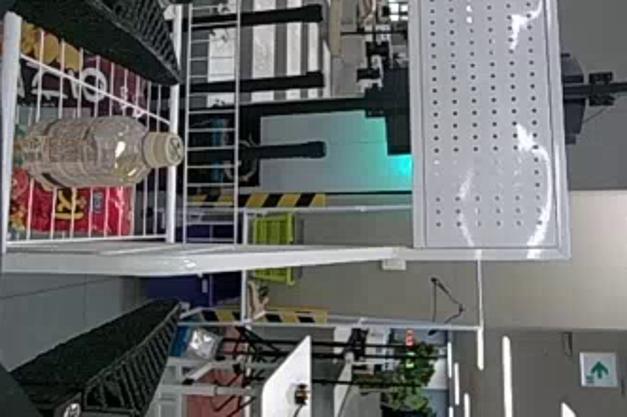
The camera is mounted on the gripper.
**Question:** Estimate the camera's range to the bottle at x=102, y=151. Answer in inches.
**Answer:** 13.4 in.

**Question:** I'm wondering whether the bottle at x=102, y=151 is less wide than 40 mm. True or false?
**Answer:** False.

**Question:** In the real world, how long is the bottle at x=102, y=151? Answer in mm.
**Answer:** 132 mm.

